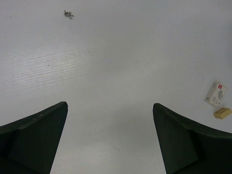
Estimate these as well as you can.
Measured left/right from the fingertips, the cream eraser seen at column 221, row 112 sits twenty-six centimetres right.
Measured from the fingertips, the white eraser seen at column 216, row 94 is thirty-one centimetres away.
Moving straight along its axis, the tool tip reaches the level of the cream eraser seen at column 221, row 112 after nine centimetres.
